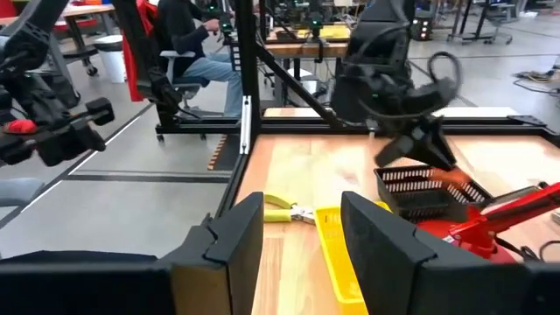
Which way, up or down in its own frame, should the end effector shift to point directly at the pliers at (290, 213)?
You'd move down.

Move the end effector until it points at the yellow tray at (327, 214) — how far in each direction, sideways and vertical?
Correction is 6.3cm right and 17.8cm down.

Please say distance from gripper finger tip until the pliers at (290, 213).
approx 38.1cm

